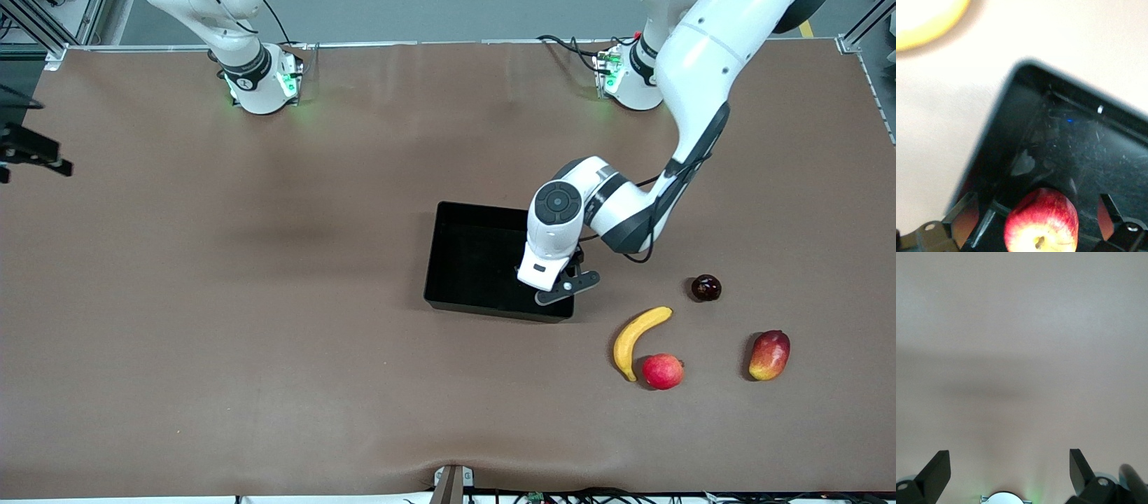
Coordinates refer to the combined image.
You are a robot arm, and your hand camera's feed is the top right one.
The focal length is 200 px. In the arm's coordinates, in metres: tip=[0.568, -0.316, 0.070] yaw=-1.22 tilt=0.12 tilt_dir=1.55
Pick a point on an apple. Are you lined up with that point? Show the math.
Apple: at (1041, 228)
Where the gripper would land: (1045, 188)
Gap right in the image ≈ 0.001 m
Gap up in the image ≈ -0.024 m
Image right, in the arm's axes = (cos(yaw), sin(yaw)) = (cos(-1.22), sin(-1.22)) = (0.344, -0.939)
Image up, in the arm's axes = (-sin(yaw), cos(yaw)) = (0.939, 0.344)
Move = gap right × image right + gap up × image up = 0.001 × (0.344, -0.939) + (-0.024) × (0.939, 0.344) = (-0.022, -0.009) m
New position = tip + move = (0.568, -0.316) + (-0.022, -0.009) = (0.546, -0.325) m
Length of the move = √((-0.022)² + (-0.009)²) = 0.024 m
Lined up (within 0.02 m)? 0.024 ≥ 0.02, so no
